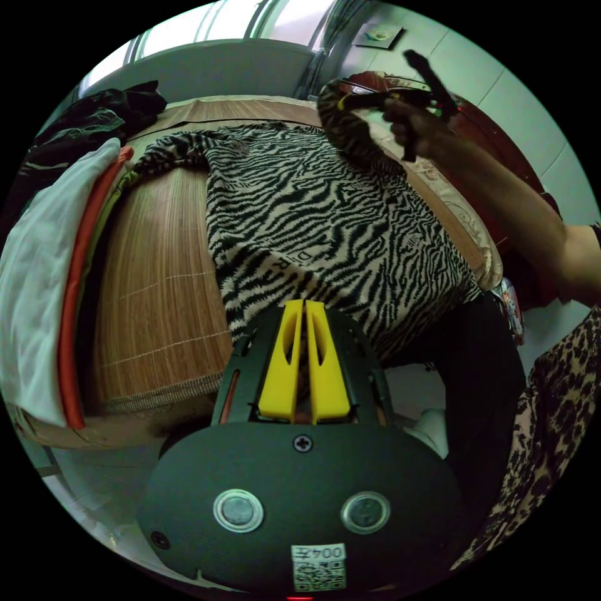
1. Work out how far point 278,196 is from the camera's viewpoint.
Approx. 34.2 cm
2. 20 cm — is point 320,187 closer than that to the camera? Write 1 for yes and 0 for no.
0
3. depth from camera for point 181,316
Approx. 20.2 cm
4. Which object lies further away from the lens, point 303,186 or point 179,409?
Point 303,186
5. Kindly provide the distance between point 420,314 and point 181,316.
Approx. 45.0 cm
6. What's the z-distance of point 420,314 from the camera?
Approx. 34.8 cm
7. If I'm looking through this camera, how far away is point 396,263?
Approx. 36.3 cm
